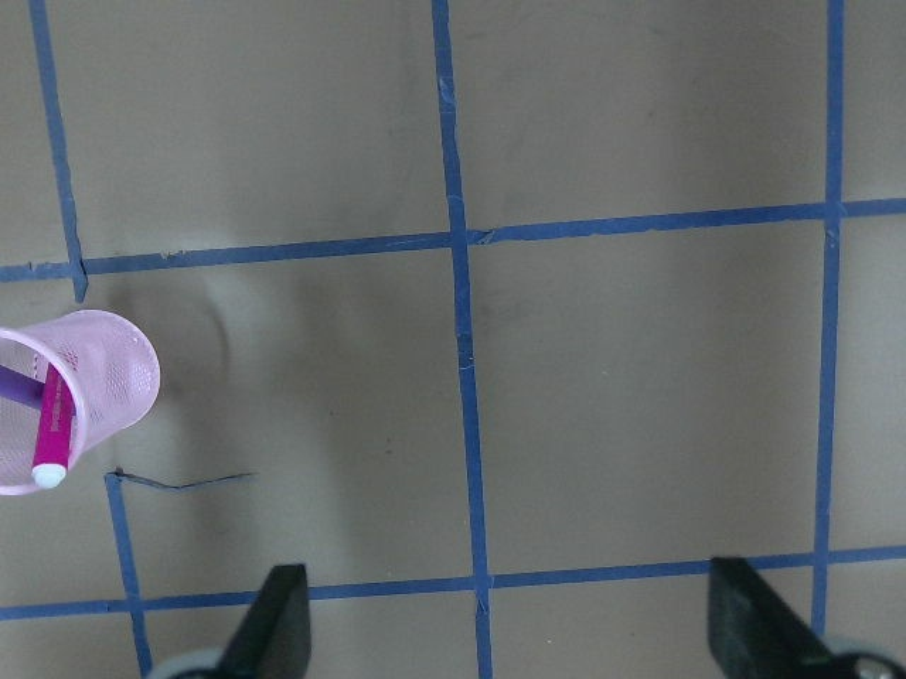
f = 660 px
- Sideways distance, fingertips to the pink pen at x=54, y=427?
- Left: 22.7cm.
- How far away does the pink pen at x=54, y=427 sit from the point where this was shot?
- 35.1cm.
